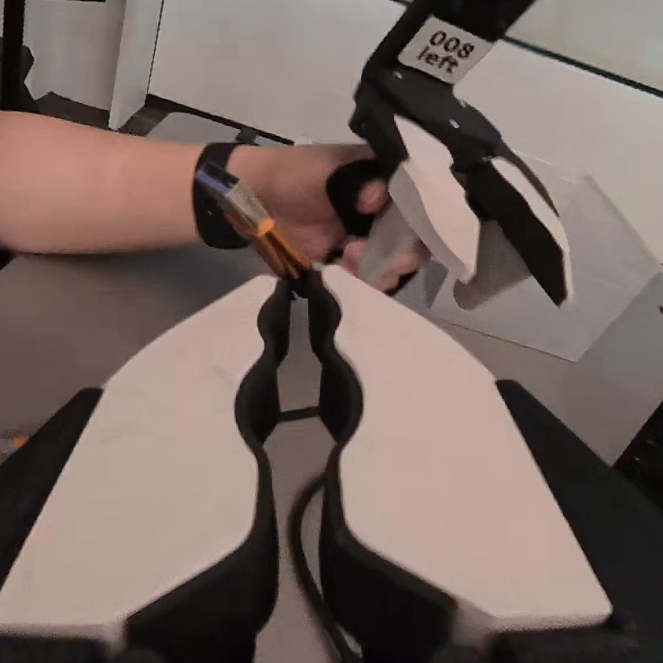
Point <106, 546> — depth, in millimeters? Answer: 71 millimeters
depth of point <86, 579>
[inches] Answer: 2.7 inches
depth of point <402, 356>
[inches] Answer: 4.0 inches
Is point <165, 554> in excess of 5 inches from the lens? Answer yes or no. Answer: No
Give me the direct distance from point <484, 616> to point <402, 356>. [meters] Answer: 0.044 meters
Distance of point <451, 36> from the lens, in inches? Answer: 12.2 inches
